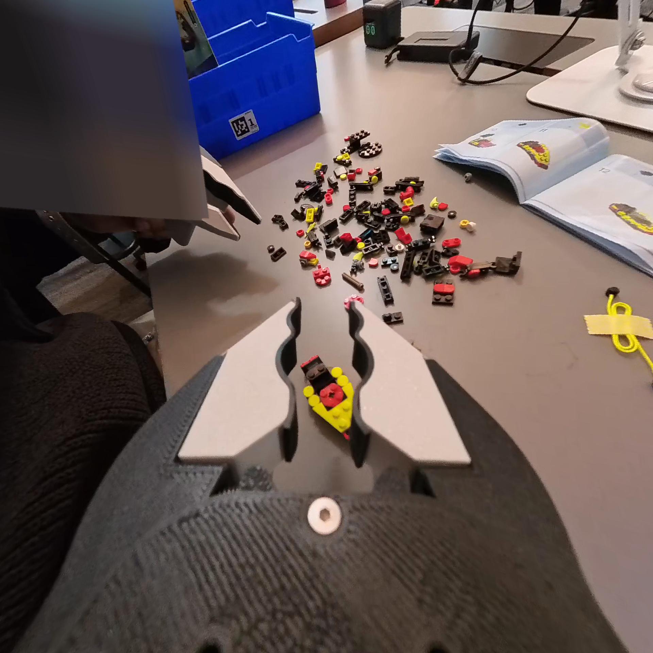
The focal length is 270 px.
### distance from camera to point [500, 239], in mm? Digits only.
242

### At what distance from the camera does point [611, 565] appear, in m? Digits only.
0.127

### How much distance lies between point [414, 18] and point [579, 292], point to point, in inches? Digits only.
31.4

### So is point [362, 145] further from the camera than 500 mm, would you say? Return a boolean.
False

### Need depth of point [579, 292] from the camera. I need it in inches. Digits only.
7.9

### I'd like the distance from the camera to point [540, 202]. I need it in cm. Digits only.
24.7

